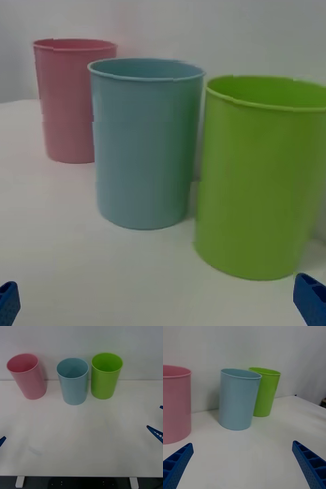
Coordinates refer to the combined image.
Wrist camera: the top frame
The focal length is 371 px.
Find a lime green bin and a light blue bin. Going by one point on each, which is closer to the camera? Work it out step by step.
Lime green bin: at (267, 178), depth ≈ 39.4 cm
Light blue bin: at (144, 145), depth ≈ 48.8 cm
Comparison: 39.4 < 48.8
Answer: lime green bin
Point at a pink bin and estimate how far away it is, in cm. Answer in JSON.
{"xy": [70, 102], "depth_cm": 69.2}
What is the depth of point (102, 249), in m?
0.502
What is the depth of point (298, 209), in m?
0.415
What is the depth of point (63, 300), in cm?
41.7
